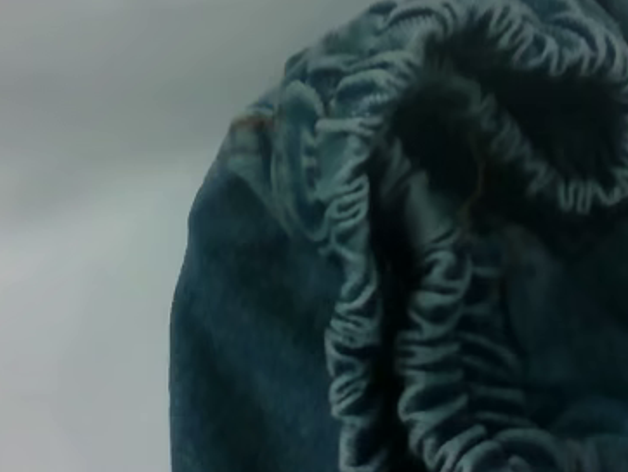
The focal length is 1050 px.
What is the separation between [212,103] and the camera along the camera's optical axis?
0.296 meters

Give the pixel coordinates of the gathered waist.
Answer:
(453, 373)

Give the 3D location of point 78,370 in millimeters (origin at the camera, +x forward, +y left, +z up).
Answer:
(276, 61, -35)

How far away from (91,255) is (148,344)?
3.1 cm

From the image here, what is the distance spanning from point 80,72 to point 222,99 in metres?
0.044

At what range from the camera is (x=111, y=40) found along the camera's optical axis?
1.006 ft

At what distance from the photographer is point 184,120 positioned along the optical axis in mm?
295

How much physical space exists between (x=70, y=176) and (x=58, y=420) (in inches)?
2.67

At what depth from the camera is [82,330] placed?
27.9 cm

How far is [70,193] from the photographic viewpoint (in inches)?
11.53

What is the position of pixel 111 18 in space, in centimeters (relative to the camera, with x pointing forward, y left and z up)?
(30.9, 5.9, 6.4)

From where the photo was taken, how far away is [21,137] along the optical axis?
0.300m

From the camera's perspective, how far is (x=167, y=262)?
0.282m

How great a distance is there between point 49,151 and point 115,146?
1.9 cm

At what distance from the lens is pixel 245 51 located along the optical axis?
0.299m
